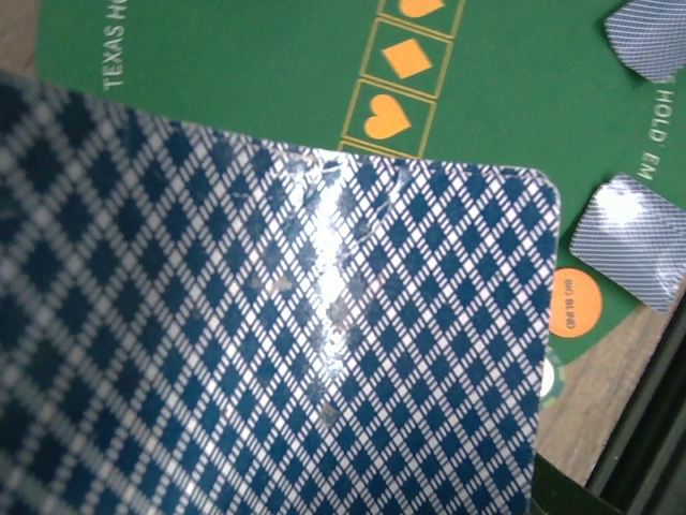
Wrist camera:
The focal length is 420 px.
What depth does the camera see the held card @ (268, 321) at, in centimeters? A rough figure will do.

The camera is 5 centimeters from the held card @ (268, 321).

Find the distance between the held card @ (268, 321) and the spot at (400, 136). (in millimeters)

My estimate is 262 millimeters.

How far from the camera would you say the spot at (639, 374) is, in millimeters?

That's 302 millimeters.

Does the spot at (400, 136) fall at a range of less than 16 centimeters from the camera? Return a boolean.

False

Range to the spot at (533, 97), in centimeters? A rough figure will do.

I'd estimate 30 centimeters.

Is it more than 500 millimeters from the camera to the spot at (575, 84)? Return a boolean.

False

